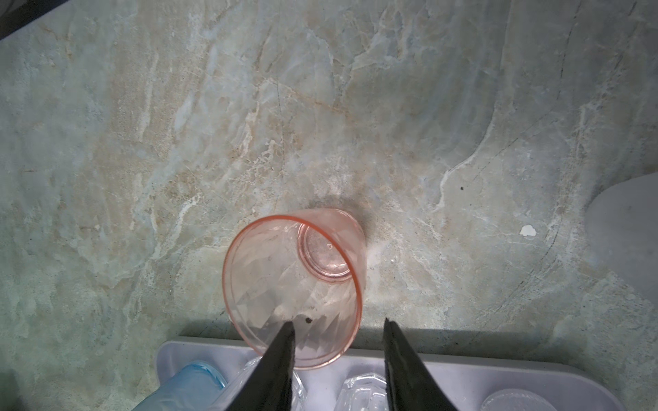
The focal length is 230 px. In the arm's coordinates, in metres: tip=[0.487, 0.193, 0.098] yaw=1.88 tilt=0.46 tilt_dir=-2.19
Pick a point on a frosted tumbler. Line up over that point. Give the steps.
Frosted tumbler: at (305, 237)
Going straight down, the gripper lands at: (366, 261)
Gap right in the picture ≈ -0.051 m
Gap up in the picture ≈ 0.013 m
Picture right, in the arm's axes = (cos(yaw), sin(yaw)) = (cos(1.88), sin(1.88)) = (-0.304, 0.953)
Picture up, in the arm's axes = (-sin(yaw), cos(yaw)) = (-0.953, -0.304)
Move = gap right * picture right + gap up * picture up = -0.051 * (-0.304, 0.953) + 0.013 * (-0.953, -0.304) = (0.003, -0.053) m
Target = tip + move = (0.487, 0.193) + (0.003, -0.053) = (0.490, 0.140) m
Length of the move = sqrt(0.003^2 + (-0.053)^2) = 0.053 m
Already lined up (within 0.02 m)? 0.053 >= 0.02, so no
